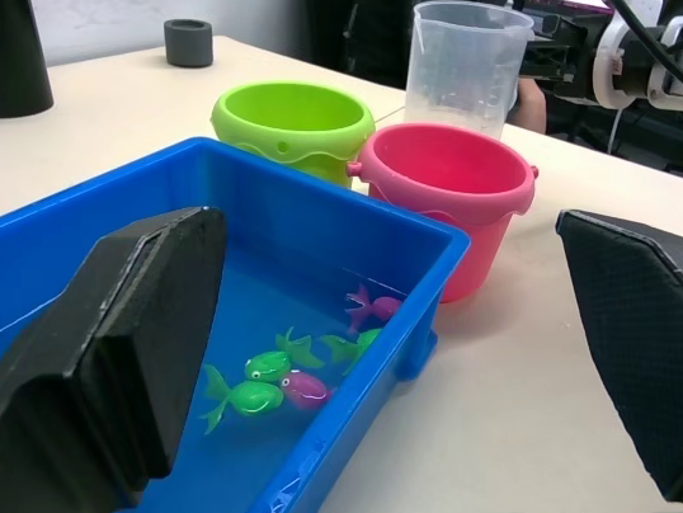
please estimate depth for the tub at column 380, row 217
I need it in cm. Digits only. 29.7
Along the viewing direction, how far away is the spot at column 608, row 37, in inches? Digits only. 13.7
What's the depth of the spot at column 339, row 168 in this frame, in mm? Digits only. 362
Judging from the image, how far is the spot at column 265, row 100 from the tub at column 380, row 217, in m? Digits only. 0.178
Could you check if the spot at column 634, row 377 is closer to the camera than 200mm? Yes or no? Yes.
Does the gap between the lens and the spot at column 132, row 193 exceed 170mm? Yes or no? Yes.
